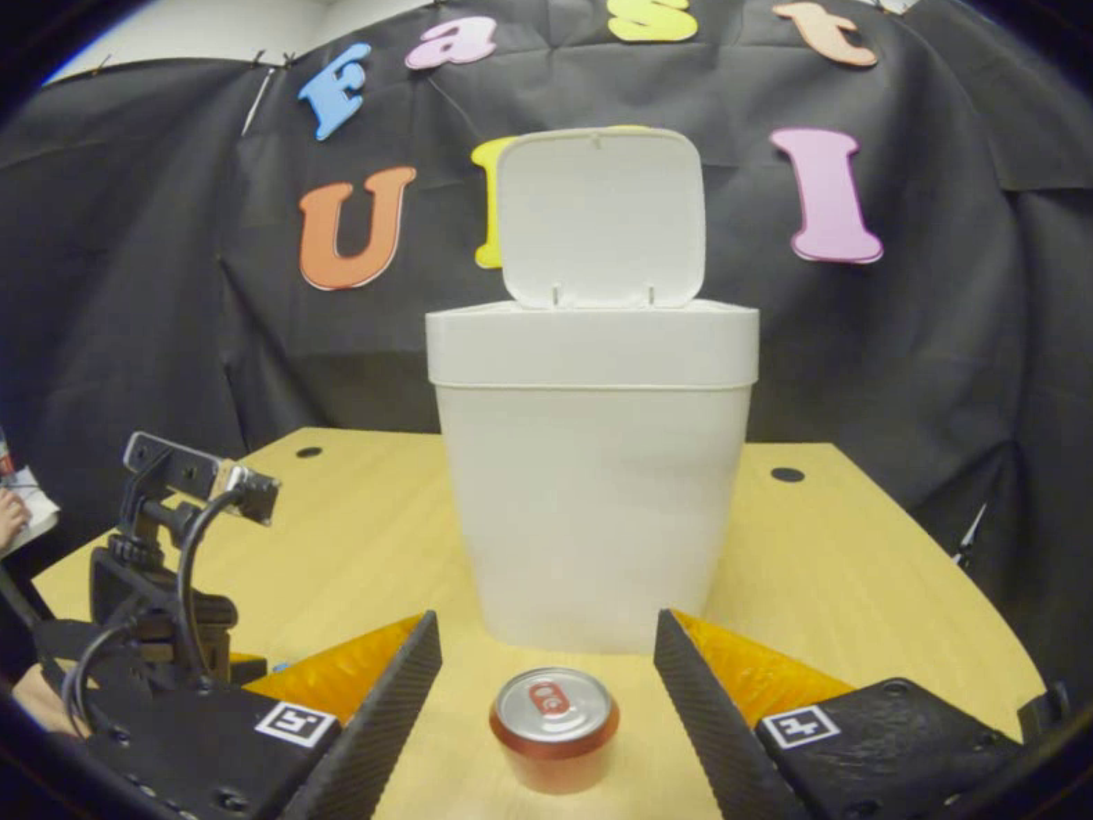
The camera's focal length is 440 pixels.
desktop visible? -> yes
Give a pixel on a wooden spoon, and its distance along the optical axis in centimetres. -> can't see any wooden spoon
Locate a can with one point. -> (553, 727)
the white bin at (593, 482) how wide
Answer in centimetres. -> about 18.0 cm
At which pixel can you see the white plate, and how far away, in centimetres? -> not in view
